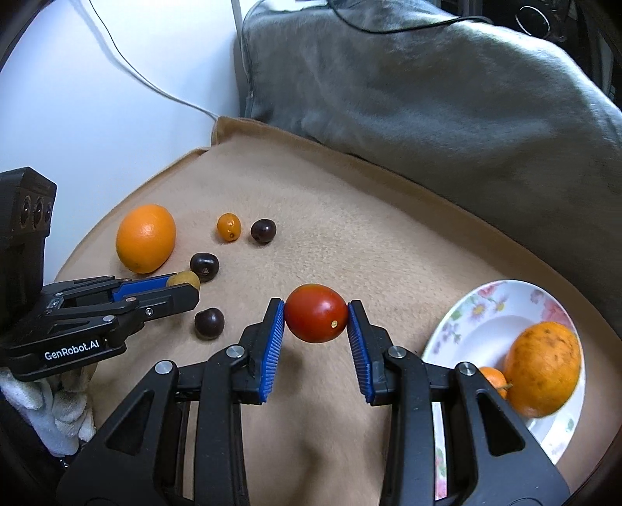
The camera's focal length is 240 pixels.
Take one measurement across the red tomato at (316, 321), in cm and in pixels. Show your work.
Actual size ≈ 3.0 cm
Edges: (316, 283), (316, 343)
Size in pixels = 343 - 283 = 60 px
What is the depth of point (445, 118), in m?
0.153
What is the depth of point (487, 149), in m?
0.137
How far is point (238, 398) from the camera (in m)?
0.064
